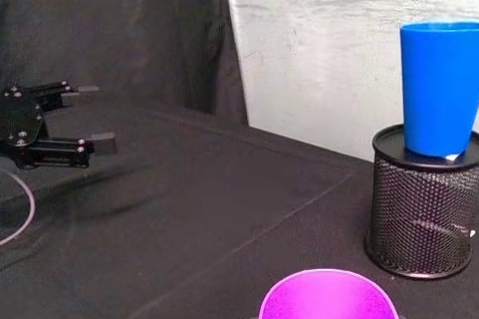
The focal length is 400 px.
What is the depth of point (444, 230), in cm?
28.8
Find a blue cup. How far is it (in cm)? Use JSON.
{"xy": [446, 56], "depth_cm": 23.7}
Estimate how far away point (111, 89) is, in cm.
82.5
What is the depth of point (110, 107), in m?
0.772
